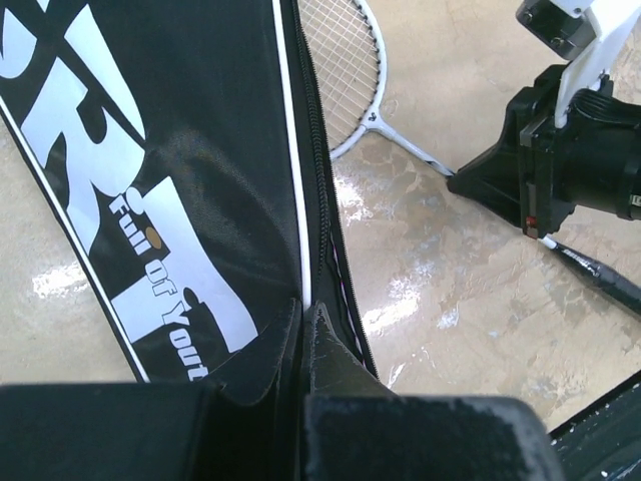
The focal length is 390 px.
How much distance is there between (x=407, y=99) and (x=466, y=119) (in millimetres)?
61

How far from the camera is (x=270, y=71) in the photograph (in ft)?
0.445

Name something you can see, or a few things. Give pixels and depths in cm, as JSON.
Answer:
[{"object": "cover", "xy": [180, 180], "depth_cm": 16.6}]

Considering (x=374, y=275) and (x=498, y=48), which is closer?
(x=374, y=275)

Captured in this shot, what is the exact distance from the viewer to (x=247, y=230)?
0.150 metres

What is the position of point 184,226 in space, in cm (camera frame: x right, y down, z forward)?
(-6.3, -0.7, 17.2)

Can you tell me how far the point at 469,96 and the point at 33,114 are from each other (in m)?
0.338

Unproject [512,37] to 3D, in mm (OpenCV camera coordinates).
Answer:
(182, -202, 379)

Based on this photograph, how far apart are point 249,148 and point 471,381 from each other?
0.961 feet

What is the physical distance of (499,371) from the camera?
13.65 inches

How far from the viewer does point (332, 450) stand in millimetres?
30

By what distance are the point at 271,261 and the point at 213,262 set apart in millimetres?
35

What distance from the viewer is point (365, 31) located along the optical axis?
336 millimetres

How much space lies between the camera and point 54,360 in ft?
0.835

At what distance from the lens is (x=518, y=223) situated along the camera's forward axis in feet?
0.965

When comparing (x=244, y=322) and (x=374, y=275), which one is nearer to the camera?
(x=244, y=322)

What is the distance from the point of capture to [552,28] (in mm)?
194
